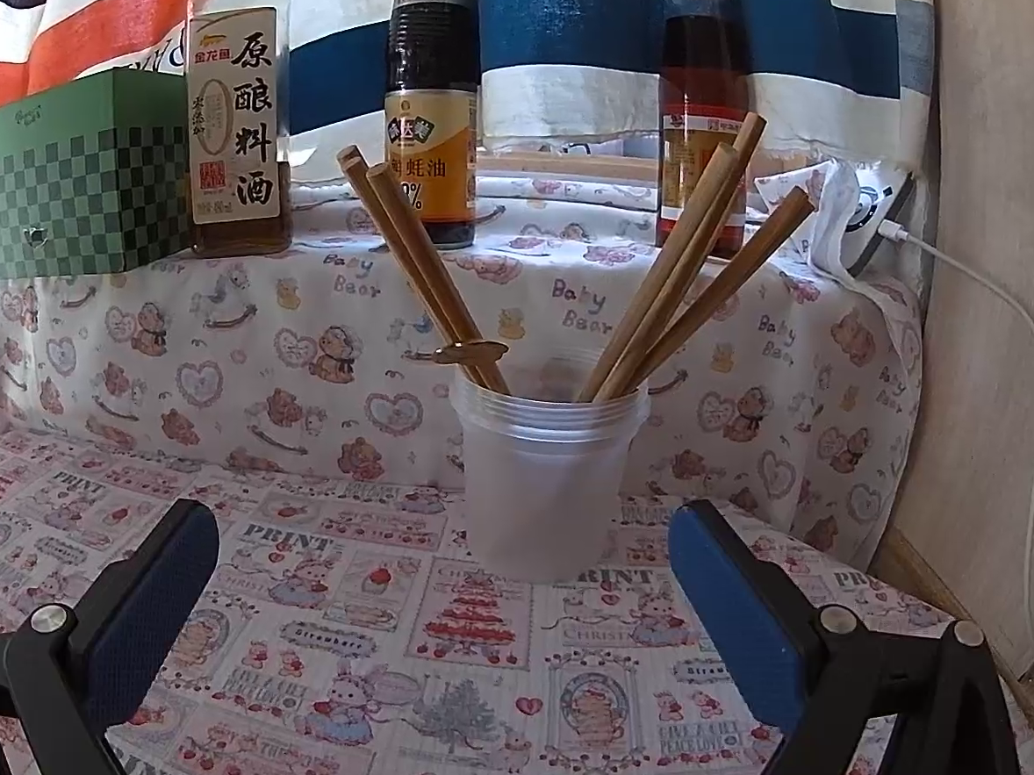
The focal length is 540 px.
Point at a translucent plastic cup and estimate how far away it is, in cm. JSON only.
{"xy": [544, 462], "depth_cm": 22.6}
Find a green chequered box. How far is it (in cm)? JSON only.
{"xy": [76, 168], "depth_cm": 27.6}
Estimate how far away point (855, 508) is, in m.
0.308
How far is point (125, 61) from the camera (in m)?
0.378
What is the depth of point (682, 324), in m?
0.205
